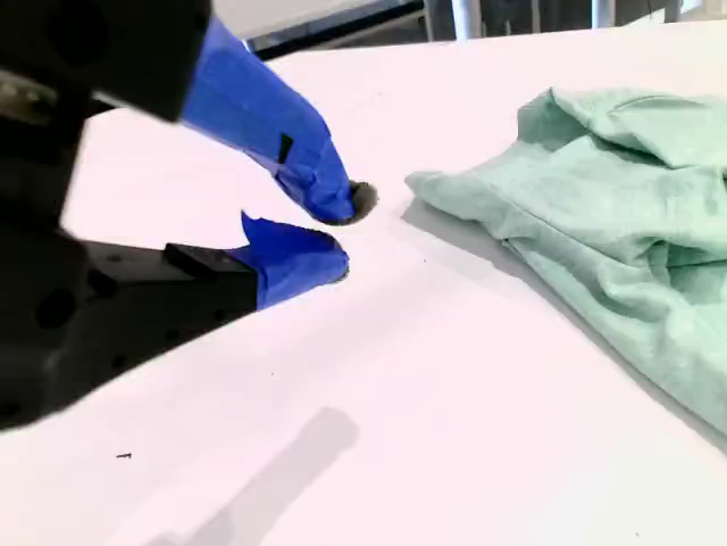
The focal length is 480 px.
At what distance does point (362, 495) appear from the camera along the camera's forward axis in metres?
0.12

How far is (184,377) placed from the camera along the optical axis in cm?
18.5

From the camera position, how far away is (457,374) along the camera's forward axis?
0.500 ft

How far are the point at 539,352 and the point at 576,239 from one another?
4.7 centimetres

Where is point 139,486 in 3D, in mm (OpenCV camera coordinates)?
(-71, 70, 143)

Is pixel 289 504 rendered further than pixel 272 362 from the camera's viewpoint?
No

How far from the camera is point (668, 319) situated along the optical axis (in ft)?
0.46

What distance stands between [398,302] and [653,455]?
105 millimetres

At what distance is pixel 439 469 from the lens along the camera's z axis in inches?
4.89

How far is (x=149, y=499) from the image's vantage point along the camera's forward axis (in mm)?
138

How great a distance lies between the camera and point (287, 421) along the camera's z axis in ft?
0.50

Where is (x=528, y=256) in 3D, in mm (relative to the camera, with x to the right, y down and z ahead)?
(54, -3, 190)

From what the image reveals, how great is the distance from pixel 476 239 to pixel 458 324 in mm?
68

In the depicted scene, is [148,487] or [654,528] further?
[148,487]

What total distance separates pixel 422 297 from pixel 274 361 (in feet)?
0.21

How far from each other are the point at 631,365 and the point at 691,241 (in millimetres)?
49

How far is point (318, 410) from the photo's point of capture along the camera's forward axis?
153mm

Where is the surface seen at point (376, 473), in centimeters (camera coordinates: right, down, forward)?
(-0.3, 6.0, 12.7)

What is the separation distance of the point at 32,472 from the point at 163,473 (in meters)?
0.05

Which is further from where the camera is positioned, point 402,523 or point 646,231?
point 646,231

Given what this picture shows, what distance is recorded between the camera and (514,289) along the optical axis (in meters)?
0.19
